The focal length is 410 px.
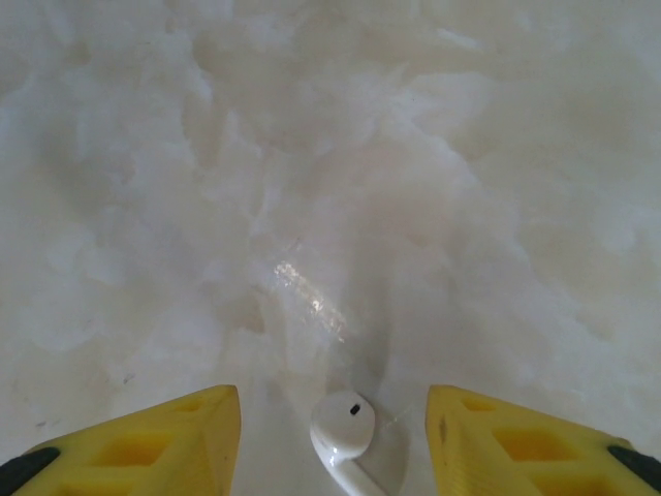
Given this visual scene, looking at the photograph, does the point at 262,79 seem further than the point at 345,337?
Yes

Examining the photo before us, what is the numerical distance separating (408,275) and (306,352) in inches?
1.41

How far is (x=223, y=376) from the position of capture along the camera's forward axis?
11.5 cm

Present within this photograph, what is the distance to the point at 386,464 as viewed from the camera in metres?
0.103

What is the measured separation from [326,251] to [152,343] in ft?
0.192

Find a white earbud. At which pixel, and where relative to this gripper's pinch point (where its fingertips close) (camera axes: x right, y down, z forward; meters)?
[343, 426], offset (0.003, 0.010, 0.013)

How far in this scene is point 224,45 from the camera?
0.142 metres

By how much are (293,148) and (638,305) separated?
0.345 feet

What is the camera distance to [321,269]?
11.8 centimetres

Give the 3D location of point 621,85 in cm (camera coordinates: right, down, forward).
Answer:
(8.5, -4.9, 11.8)

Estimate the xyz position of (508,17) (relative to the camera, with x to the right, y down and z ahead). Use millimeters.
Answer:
(57, -75, 129)

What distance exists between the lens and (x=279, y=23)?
0.141m

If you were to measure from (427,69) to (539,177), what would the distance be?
0.048m

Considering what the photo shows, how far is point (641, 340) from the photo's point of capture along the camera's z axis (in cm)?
10.1

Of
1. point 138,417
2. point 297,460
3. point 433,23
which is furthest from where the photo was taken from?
point 433,23

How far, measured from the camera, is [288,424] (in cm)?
10.9

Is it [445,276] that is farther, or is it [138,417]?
[445,276]

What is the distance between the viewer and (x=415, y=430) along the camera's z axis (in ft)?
0.342
